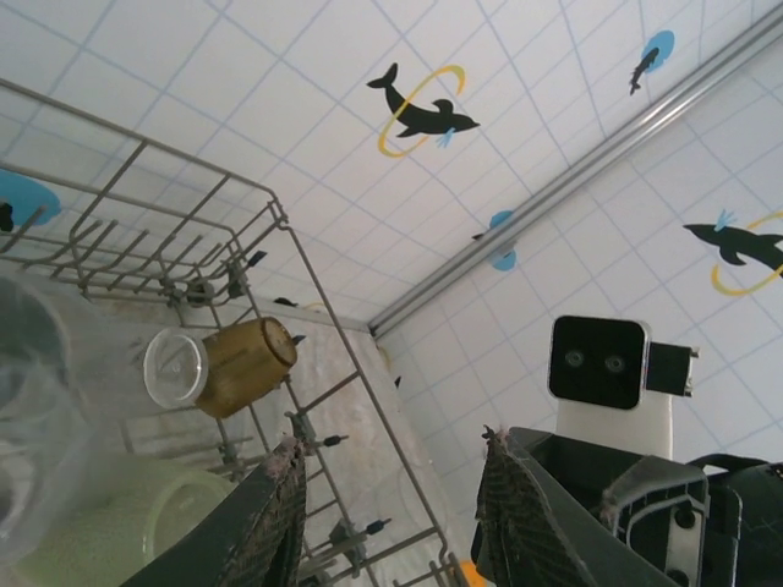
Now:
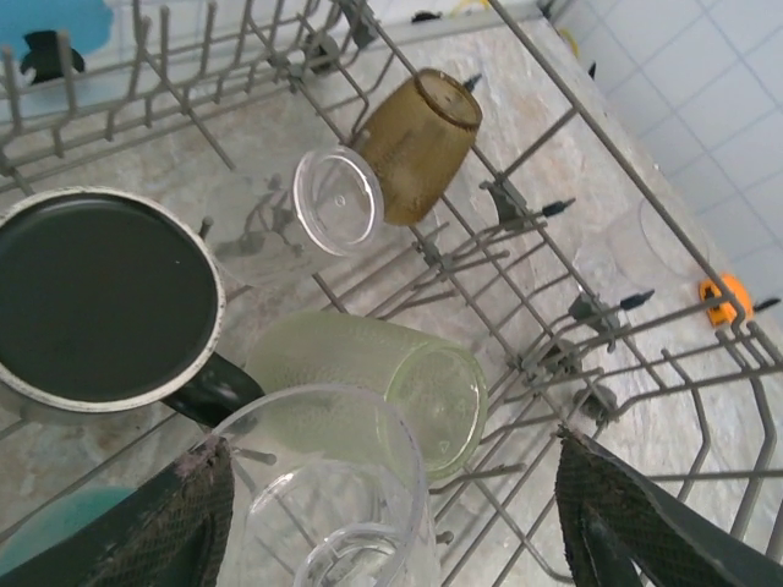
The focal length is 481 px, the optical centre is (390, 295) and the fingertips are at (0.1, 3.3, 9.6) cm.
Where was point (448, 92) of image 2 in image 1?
[280, 337]
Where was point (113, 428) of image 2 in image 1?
out of view
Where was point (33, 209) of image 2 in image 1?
out of view
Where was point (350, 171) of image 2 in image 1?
[192, 353]
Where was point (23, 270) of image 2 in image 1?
out of view
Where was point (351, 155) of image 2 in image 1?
[198, 342]
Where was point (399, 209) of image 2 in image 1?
[214, 403]
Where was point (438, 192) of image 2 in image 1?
[248, 400]
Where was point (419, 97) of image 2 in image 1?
[260, 331]
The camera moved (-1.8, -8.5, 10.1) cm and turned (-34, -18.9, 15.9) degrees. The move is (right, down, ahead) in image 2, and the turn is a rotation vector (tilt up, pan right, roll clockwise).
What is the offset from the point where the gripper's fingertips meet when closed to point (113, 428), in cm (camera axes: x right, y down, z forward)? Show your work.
In image 1: out of view, so can't triangulate
Estimated depth ~ 26.6 cm
Right of the camera ~ -15.5 cm
Down from the camera ~ 7.4 cm
Offset = (right, down, depth) - fingertips = (-15.5, 7.4, 26.6) - (0.1, 3.3, 9.6) = (-15.6, 4.1, 17.0) cm
Between the fingers? no
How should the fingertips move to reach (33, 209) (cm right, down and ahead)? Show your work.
In image 1: out of view, so can't triangulate
Estimated depth ~ 15.6 cm
Right of the camera = (x - centre x) * depth / focal length = (33 - 390) * 15.6 / 481 = -11.6 cm
Down from the camera = (y - centre y) * depth / focal length = (209 - 295) * 15.6 / 481 = -2.8 cm
Offset = (right, down, depth) - fingertips = (-11.6, -2.8, 15.6) - (0.1, 3.3, 9.6) = (-11.7, -6.1, 6.0) cm
Between the fingers? no
